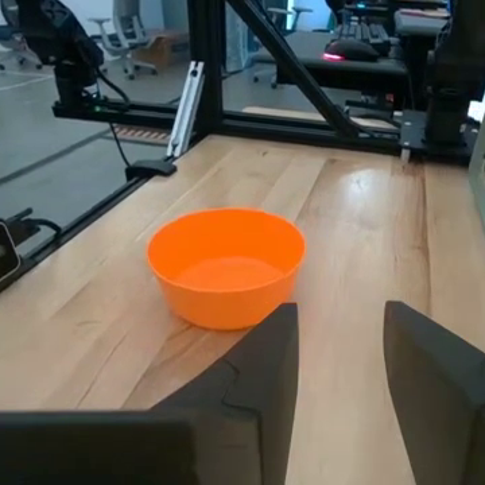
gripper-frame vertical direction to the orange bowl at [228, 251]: down
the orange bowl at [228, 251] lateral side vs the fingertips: left
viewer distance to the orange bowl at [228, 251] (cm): 38.9
